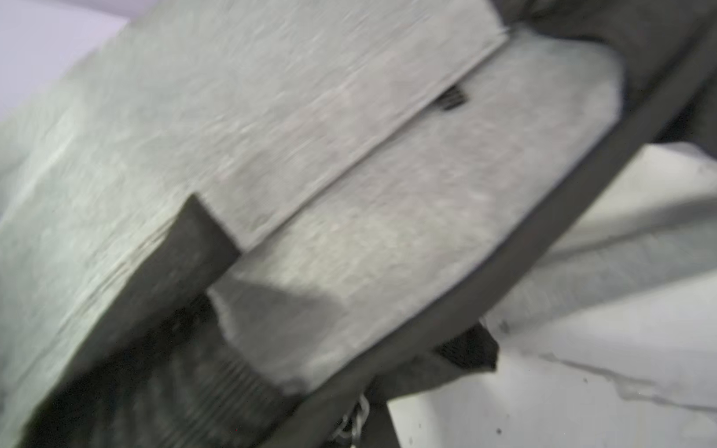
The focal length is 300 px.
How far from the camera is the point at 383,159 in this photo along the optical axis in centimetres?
8.9

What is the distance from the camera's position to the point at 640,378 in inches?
4.25

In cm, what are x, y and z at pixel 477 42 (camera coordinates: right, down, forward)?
(3.9, -5.6, 9.6)

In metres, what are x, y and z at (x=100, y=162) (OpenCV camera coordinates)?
(-0.084, -0.019, 0.093)

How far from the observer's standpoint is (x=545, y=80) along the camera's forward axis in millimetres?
95

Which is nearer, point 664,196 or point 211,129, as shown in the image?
point 211,129

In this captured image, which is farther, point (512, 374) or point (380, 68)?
point (512, 374)

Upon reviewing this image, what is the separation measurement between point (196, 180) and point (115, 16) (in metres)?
0.304

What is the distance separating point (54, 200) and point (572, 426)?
0.194 metres

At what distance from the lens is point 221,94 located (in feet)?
0.315

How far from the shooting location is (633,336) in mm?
112

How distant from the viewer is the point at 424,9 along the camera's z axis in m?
0.100

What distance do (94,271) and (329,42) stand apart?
0.094 meters

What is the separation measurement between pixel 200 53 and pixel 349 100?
0.064m

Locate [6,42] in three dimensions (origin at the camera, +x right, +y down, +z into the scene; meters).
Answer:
(-0.284, -0.137, 0.225)

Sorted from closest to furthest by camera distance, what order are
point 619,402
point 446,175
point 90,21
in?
point 446,175
point 619,402
point 90,21

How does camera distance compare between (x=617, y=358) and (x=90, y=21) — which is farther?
(x=90, y=21)

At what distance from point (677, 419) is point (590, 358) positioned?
1.00 inches

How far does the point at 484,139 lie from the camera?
90 mm

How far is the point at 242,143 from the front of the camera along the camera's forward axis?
8.7 cm

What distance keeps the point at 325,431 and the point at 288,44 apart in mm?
107

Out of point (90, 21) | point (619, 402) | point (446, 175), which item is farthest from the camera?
point (90, 21)

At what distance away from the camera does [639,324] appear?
112 millimetres
